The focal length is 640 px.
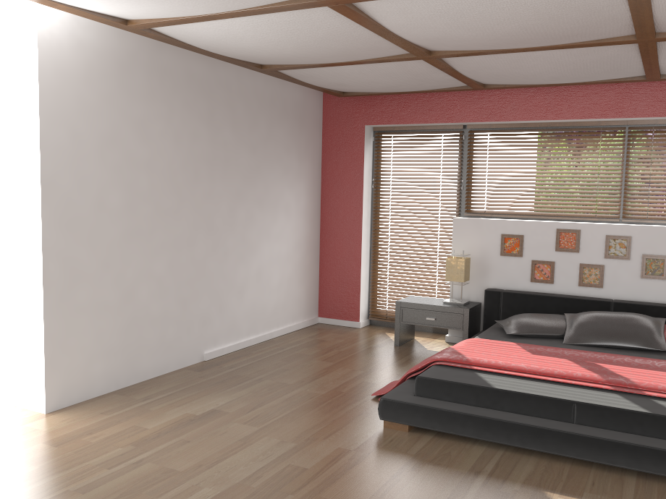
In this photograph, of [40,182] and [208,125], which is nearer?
[40,182]

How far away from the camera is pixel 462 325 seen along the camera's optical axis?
5639mm

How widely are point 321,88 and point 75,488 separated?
408 cm

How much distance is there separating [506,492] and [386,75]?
3.28 m

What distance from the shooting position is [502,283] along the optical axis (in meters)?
5.89

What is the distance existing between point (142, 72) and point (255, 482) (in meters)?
2.92

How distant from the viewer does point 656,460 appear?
3129 mm

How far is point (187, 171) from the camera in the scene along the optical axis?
16.4 feet

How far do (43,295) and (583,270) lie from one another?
4.26 m

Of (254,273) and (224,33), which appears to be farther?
(254,273)

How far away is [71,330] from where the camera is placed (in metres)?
4.12

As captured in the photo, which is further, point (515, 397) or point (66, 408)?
point (66, 408)

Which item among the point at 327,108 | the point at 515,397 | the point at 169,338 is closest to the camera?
the point at 515,397

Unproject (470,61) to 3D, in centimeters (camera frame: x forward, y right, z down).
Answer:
(460, 99, -135)

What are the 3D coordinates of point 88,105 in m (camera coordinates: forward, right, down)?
(4.14, -1.56, -0.92)

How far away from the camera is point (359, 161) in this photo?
6613 mm

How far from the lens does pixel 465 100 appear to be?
238 inches

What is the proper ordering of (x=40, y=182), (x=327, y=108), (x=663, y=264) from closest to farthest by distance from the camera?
(x=40, y=182) < (x=663, y=264) < (x=327, y=108)

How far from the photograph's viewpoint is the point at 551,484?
3130 mm

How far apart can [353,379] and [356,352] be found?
0.83m

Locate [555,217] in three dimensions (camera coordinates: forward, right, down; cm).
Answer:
(588, 205, -30)

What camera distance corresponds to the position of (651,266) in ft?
17.4

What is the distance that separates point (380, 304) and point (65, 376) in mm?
3486
